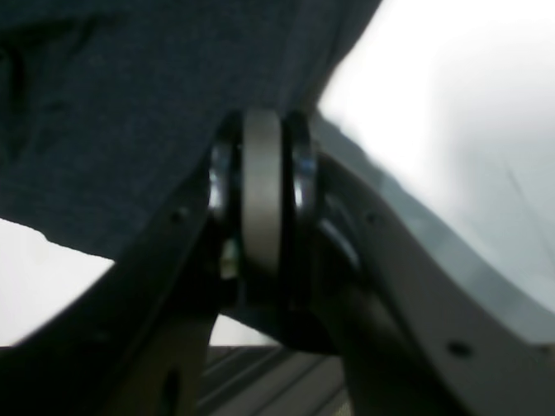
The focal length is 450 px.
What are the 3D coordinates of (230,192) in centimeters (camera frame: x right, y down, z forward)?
(-0.9, -0.3, 9.1)

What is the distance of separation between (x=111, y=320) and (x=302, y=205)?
42 mm

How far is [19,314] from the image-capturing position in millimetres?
232

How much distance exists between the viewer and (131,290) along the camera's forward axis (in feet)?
0.222

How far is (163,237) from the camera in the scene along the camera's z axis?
0.080 metres

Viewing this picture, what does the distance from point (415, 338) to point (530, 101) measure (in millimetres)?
69

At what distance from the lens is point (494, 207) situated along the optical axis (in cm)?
10.7

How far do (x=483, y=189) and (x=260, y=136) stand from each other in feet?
0.180

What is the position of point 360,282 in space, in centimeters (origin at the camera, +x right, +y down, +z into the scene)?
(1.3, 1.2, 7.4)

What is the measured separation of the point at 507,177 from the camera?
0.342ft

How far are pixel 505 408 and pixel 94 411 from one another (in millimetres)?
43

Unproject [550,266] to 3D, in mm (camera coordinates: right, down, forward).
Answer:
(61, 13, 103)

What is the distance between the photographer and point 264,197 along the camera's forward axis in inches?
3.54

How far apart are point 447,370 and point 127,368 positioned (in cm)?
3.8

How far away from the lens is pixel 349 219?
0.268 ft

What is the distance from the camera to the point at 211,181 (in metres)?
0.091

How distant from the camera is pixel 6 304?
240 mm
